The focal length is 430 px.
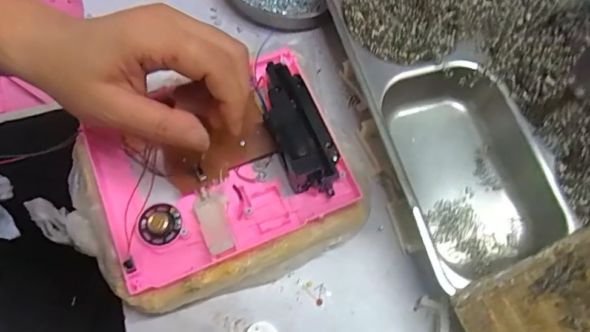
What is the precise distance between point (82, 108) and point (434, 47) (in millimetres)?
256

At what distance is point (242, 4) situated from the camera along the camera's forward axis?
1.239ft

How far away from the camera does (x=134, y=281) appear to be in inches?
10.64

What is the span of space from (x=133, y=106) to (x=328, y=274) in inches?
6.99

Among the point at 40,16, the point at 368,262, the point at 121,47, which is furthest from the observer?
the point at 368,262

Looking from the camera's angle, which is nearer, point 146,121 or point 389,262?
point 146,121

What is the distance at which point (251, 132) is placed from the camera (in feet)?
1.02

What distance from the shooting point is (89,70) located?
0.23 m

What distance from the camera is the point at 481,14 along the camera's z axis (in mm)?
340

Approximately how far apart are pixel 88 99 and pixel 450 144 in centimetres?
26.4

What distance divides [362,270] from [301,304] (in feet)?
0.17

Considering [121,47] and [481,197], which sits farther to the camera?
[481,197]

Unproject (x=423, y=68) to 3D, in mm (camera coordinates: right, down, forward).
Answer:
(100, -76, 335)

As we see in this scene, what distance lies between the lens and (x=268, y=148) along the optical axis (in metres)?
0.31

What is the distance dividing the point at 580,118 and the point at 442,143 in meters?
0.10

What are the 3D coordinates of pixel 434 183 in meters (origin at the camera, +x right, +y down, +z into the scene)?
(0.110, 0.014, 0.338)

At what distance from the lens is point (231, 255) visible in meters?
0.28

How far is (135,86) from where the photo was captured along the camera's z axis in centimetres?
24.1

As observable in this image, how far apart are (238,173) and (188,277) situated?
0.261 ft

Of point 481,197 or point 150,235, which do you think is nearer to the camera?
point 150,235

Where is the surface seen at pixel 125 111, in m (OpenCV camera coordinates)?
(-0.092, -0.030, 0.234)

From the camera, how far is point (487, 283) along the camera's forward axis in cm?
27.2

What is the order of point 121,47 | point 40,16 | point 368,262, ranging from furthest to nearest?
point 368,262, point 40,16, point 121,47
